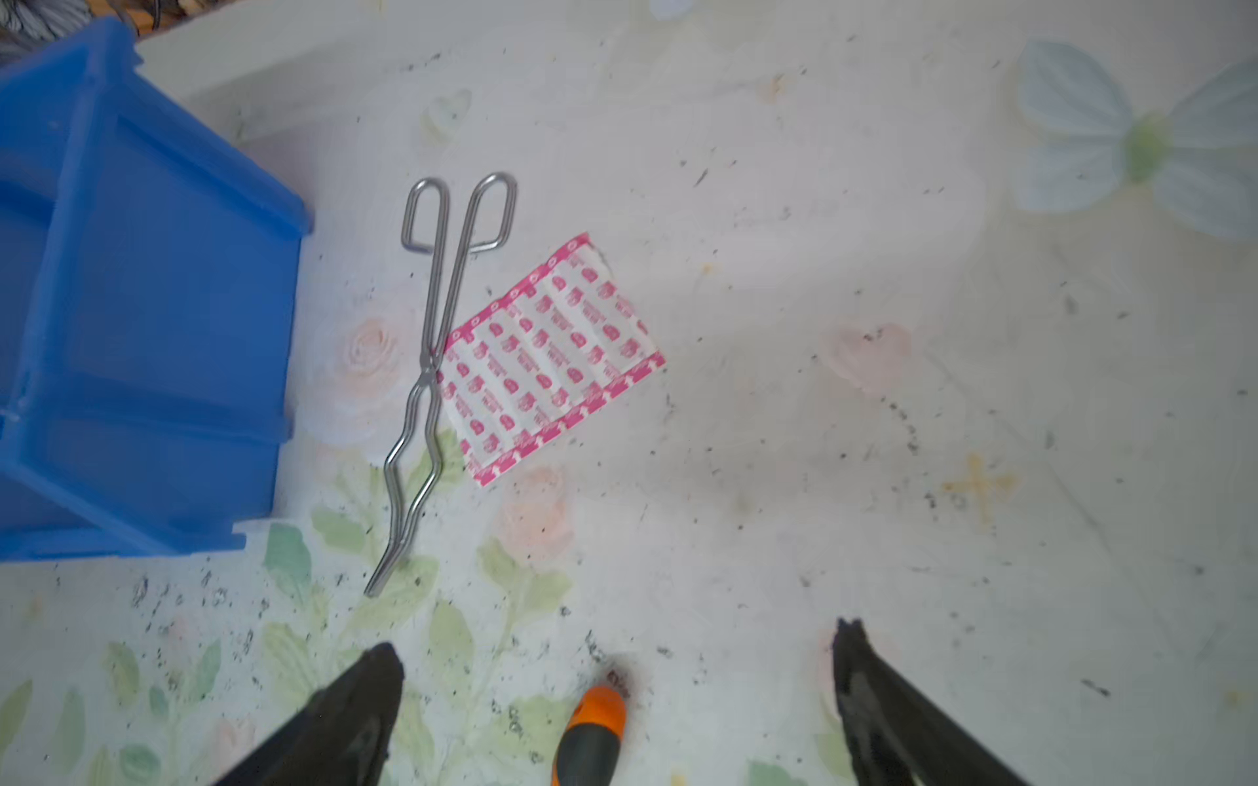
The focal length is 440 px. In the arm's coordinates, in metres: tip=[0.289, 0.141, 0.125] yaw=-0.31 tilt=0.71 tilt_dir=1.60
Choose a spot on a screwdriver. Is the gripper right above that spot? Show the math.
Screwdriver: at (591, 738)
Where the gripper would land: (684, 573)
Gap right in the image: about -0.037 m
Gap up in the image: about -0.059 m
Image right, in the arm's axes = (cos(yaw), sin(yaw)) = (cos(-0.31), sin(-0.31)) = (0.952, -0.305)
Image up, in the arm's axes = (-sin(yaw), cos(yaw)) = (0.305, 0.952)
Move = gap right * image right + gap up * image up = -0.037 * (0.952, -0.305) + (-0.059) * (0.305, 0.952) = (-0.053, -0.045) m
Goal = tip + move = (0.289, 0.141) + (-0.053, -0.045) = (0.236, 0.096) m
Length of the move = sqrt((-0.053)^2 + (-0.045)^2) = 0.070 m
Lined up (within 0.02 m)? 0.070 >= 0.02, so no
